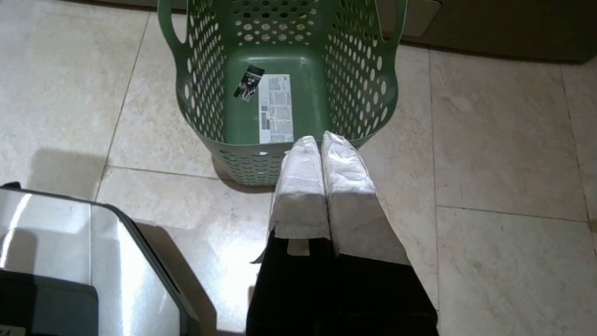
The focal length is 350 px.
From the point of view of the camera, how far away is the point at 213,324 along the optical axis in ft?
2.02

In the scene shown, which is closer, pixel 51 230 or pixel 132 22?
pixel 51 230

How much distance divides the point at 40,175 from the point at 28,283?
36.5cm

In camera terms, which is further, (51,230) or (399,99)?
(399,99)

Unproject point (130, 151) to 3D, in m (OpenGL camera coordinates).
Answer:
(-0.343, 0.035, -0.697)

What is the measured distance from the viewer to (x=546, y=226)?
737 millimetres

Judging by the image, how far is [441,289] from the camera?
0.68 metres

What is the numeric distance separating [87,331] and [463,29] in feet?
2.82

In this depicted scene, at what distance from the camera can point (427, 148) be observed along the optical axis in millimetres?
764

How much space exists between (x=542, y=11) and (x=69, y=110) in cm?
98.9

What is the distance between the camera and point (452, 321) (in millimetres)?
661

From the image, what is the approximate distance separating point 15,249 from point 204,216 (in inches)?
12.42

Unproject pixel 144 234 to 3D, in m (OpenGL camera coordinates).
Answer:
(-0.293, -0.124, -0.652)

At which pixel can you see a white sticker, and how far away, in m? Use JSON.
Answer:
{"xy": [276, 108], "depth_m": 0.759}

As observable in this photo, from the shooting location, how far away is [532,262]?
2.334 feet

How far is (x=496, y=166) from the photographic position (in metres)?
0.77

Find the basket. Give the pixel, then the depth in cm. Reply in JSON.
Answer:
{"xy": [284, 72], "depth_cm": 78.7}

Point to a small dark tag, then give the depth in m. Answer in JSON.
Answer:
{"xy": [249, 84], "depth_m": 0.763}

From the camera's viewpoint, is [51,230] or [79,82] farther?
[79,82]

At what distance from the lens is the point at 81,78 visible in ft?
2.40
